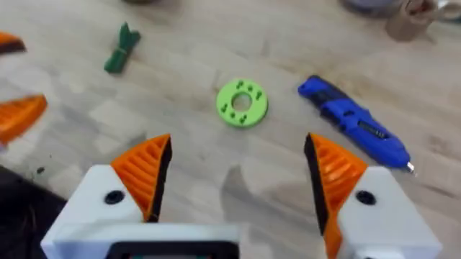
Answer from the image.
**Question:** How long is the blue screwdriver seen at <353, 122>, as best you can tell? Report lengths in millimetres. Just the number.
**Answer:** 225

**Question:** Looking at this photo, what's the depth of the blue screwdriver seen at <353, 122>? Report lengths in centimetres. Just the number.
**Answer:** 40.9

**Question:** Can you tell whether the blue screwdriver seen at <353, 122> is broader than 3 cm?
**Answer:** yep

